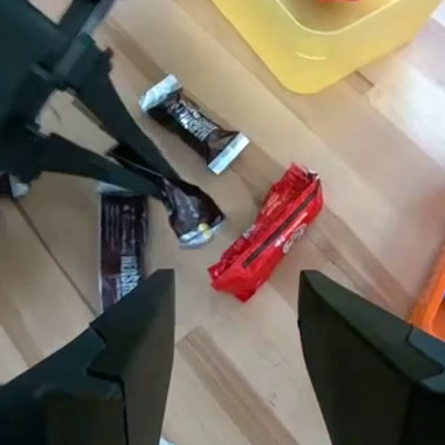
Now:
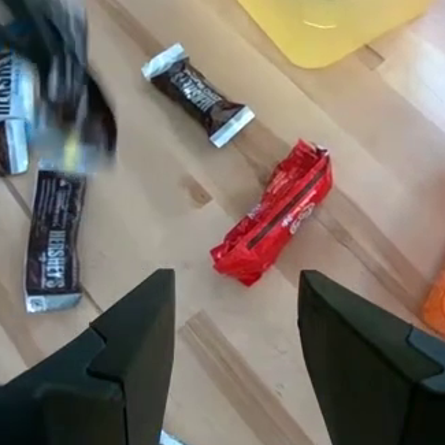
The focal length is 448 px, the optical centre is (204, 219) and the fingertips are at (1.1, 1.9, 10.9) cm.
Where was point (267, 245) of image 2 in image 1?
[261, 264]
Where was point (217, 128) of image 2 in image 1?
[214, 155]
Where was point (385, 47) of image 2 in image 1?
[374, 72]
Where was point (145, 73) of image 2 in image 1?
[142, 105]
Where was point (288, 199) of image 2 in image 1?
[281, 220]
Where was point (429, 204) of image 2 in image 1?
[413, 225]
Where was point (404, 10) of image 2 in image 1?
[391, 41]
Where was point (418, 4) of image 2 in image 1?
[404, 36]
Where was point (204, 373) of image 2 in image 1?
[201, 383]
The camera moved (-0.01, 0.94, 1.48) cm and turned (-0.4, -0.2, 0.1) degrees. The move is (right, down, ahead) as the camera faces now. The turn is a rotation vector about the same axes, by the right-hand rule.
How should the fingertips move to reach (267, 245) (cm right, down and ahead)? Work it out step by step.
Same point in image 1: (261, 264)
Lens distortion: small
With the camera's turn undone = (261, 264) rotated by (0.4, 0.2, -0.1) degrees = (263, 261)
Disparity in y = 261 − 245 = 16 px
Pixels from centre = 261 − 219 = 42 px
Depth = (focal length × move down − pixels from centre × move ahead) ÷ disparity = (448 × 0.94 − 42 × 1.48) ÷ 16 = (421.12 − 62.16) ÷ 16 = 358.96 ÷ 16 = 22.4 cm
Right of the camera = (x − centre x) × depth ÷ focal length = (267 − 204) × 22.4 ÷ 448 = 3.1 cm
Down from the camera = (y − centre y) × depth ÷ focal length = (245 − 219) × 22.4 ÷ 448 = 1.3 cm
From the fingertips = (right, down, depth) − fingertips = (3.1, 1.3, 22.4) − (1.1, 1.9, 10.9) = (2.0, -0.6, 11.5) cm
Between the fingers? no
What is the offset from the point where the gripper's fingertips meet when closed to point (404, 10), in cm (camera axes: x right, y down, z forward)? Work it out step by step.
Same point in image 1: (391, 41)
Lens distortion: small
With the camera's turn undone = (391, 41) rotated by (0.4, 0.2, -0.1) degrees = (393, 37)
Disparity in y = 37 − 10 = 27 px
Pixels from centre = 37 − 219 = -182 px
Depth = (focal length × move down − pixels from centre × move ahead) ÷ disparity = (448 × 0.94 − (-182) × 1.48) ÷ 27 = (421.12 − (-269.36)) ÷ 27 = 690.48 ÷ 27 = 25.6 cm
Right of the camera ≈ 11.6 cm
Down from the camera ≈ -12.1 cm
From the fingertips = (right, down, depth) − fingertips = (11.6, -12.1, 25.6) − (1.1, 1.9, 10.9) = (10.5, -14.0, 14.7) cm
Between the fingers? no
